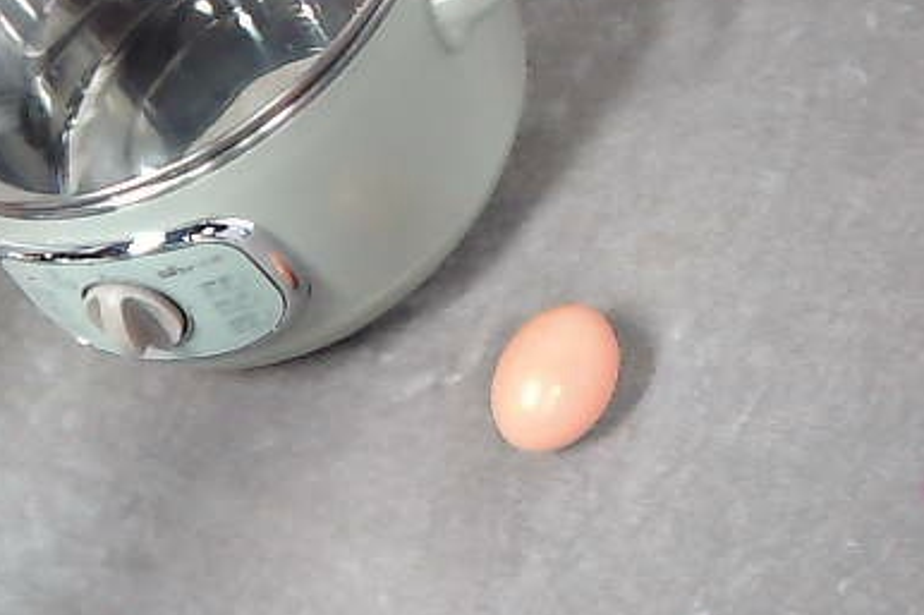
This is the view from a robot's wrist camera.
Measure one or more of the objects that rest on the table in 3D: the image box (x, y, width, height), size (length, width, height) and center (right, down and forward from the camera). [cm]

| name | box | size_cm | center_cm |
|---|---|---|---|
| brown egg | [491, 304, 129, 148] | [5.6, 3.9, 3.4] | [3.7, 3.2, 40.9] |

